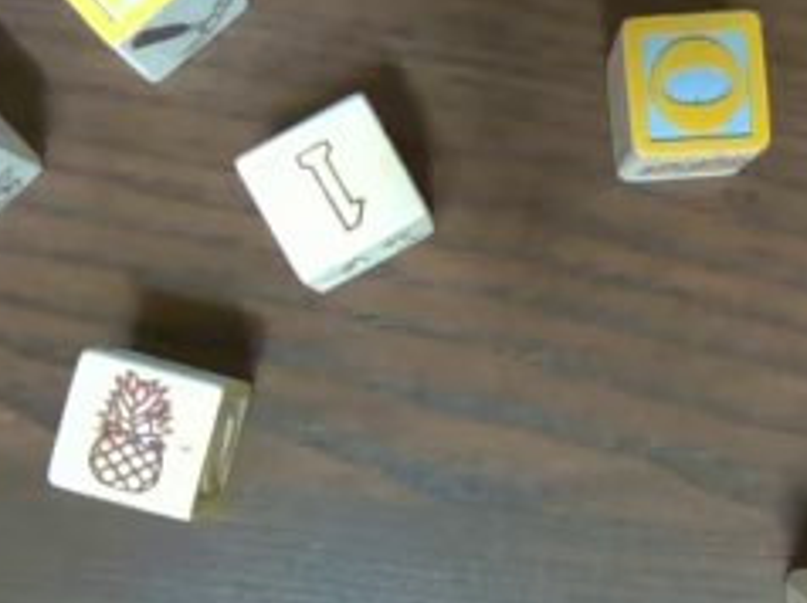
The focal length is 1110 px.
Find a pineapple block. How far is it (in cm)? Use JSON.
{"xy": [154, 411], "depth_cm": 22.6}
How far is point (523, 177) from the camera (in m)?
0.260
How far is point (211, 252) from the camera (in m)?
0.256
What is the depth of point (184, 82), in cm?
25.4
